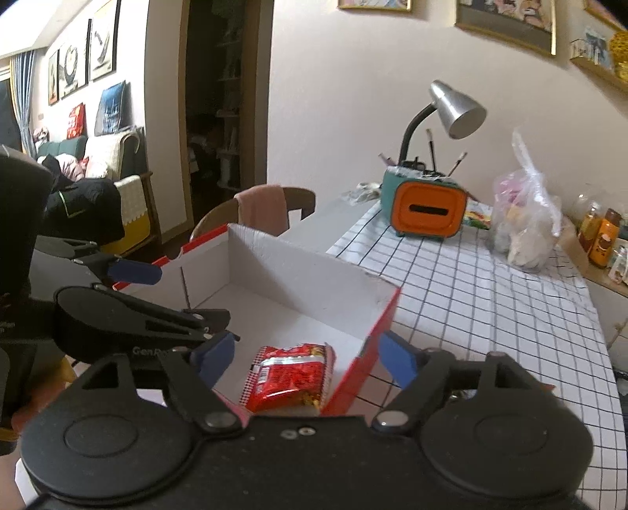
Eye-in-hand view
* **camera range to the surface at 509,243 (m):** 0.603
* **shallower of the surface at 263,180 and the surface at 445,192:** surface at 445,192
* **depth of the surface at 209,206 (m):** 2.708
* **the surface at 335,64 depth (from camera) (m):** 0.923
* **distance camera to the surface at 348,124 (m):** 1.024
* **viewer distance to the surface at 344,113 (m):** 1.008
